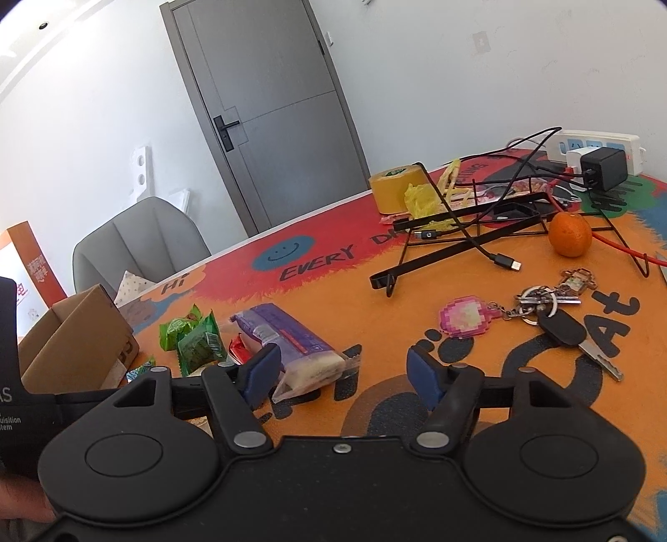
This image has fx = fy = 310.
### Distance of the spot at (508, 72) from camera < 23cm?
Nope.

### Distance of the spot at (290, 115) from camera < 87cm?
Nope.

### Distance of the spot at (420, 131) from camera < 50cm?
Nope.

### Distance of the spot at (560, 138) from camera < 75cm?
Yep.

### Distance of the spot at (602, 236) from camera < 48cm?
Yep.

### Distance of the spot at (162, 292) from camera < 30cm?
Nope.

